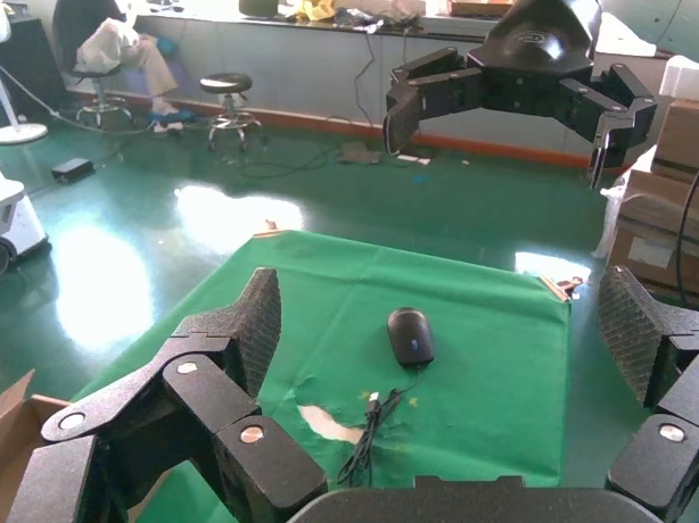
In the real world, the longest dimension of the mouse is about 3.4 inches.
The width of the mouse is 2.4 inches.
